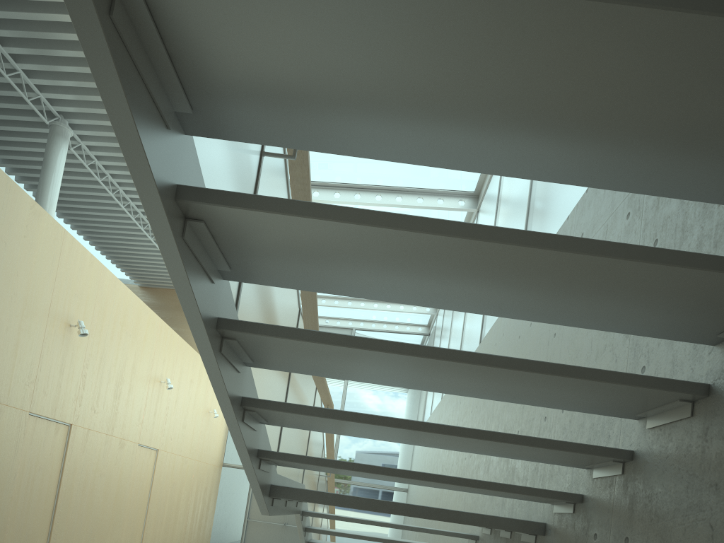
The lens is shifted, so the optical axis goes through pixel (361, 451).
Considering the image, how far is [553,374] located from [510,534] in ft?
7.67

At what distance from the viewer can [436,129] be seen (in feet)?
4.07

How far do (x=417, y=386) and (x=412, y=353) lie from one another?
422mm

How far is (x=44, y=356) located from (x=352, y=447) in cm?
923

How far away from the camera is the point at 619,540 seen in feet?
7.57

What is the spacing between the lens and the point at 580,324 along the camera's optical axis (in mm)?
1807

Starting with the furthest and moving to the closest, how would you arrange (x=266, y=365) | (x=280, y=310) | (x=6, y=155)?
(x=6, y=155) → (x=280, y=310) → (x=266, y=365)

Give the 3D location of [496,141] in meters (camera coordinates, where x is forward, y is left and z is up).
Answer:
(1.25, -0.28, 0.65)

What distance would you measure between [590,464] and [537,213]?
2903 millimetres

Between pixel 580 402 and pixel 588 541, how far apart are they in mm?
771

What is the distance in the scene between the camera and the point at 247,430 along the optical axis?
98.7 inches

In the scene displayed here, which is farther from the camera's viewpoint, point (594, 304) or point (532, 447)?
point (532, 447)

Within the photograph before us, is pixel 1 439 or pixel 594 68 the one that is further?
pixel 1 439

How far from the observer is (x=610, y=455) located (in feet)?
7.50

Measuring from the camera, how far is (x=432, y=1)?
94 cm

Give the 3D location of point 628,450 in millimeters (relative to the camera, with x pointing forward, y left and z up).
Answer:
(2286, -1016, 2)

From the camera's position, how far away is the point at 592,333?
294 centimetres

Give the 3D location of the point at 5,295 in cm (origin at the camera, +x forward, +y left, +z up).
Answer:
(578, 343, 150)

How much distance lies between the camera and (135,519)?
32.6 feet

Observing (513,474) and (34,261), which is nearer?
(513,474)

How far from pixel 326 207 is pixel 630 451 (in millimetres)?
1537

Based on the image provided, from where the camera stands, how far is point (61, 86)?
20.2 ft

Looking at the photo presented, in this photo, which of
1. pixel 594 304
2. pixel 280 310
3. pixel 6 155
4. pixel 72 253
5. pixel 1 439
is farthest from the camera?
pixel 6 155
